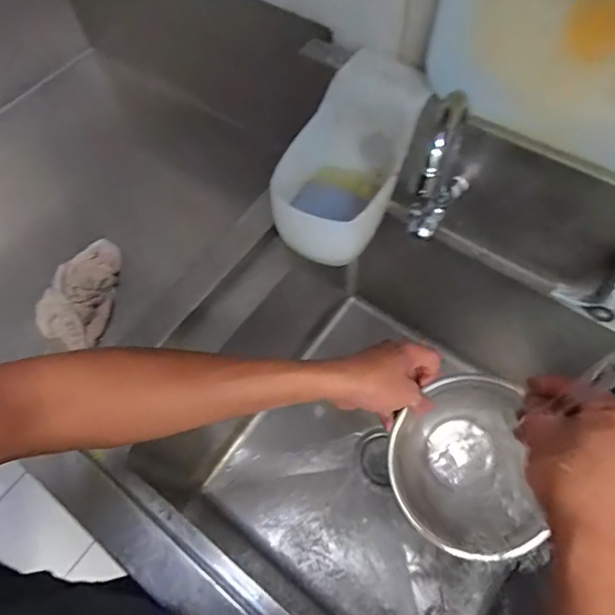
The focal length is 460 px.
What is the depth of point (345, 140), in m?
0.503
